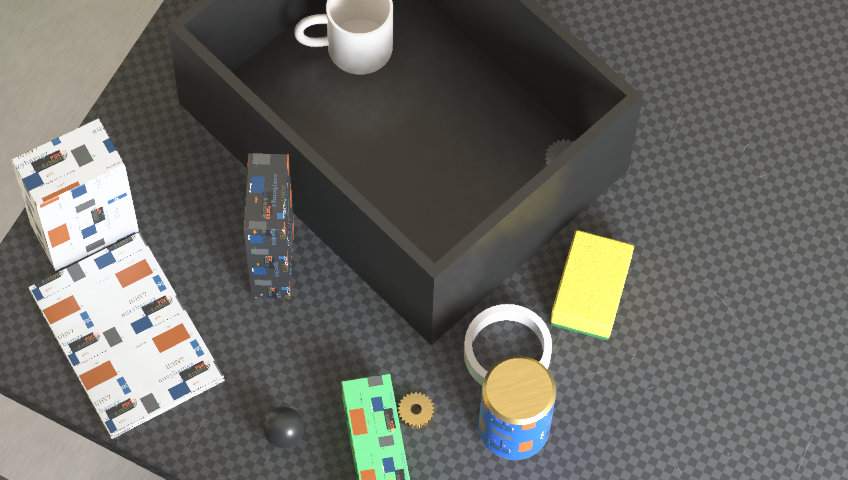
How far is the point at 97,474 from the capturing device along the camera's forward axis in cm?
314.8

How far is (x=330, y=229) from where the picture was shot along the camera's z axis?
2575mm

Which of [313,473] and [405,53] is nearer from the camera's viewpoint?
[313,473]

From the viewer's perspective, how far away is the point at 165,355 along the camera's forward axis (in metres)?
2.554

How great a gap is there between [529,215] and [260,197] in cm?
27.9

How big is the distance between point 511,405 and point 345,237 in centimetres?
26.9

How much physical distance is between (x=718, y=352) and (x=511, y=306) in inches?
8.84

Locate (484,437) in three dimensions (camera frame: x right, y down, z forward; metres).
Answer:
(0.062, 0.203, 2.508)

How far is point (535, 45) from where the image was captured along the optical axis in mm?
2604

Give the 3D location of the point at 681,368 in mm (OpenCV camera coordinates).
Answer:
(271, 135, 2568)

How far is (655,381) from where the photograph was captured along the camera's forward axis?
100.84 inches

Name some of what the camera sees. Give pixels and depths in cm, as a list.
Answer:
- ball (283, 427): 248.9 cm

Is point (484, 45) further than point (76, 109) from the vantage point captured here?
No

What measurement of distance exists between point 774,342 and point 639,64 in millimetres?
360

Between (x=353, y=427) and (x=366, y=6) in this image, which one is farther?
(x=366, y=6)

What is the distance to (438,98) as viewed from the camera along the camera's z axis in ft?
8.852

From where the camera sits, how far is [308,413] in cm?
254.0

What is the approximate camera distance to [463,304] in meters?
2.558
